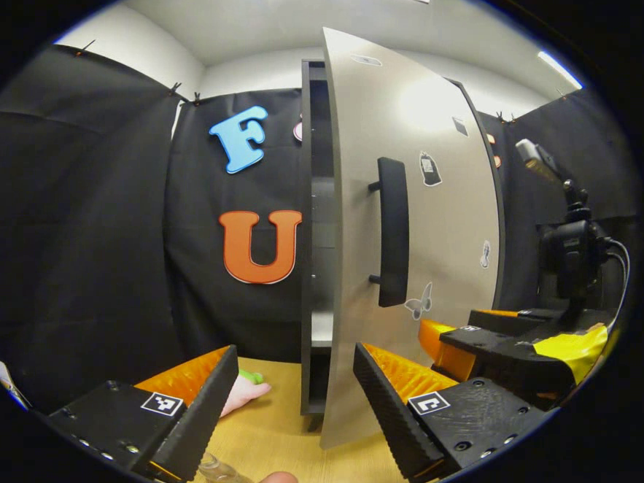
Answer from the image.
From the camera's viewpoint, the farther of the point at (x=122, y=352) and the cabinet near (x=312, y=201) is the point at (x=122, y=352).
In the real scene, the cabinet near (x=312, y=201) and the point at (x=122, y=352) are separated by 85.6 cm, point to point.
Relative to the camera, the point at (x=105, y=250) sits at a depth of 50.2 cm.
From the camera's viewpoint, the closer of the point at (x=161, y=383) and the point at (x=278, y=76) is the point at (x=161, y=383).
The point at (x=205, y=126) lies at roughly 82.8 cm from the camera.
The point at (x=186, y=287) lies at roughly 78.7 cm from the camera.
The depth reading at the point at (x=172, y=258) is 77.6 cm.
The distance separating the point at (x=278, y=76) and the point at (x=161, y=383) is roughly 131.9 cm.
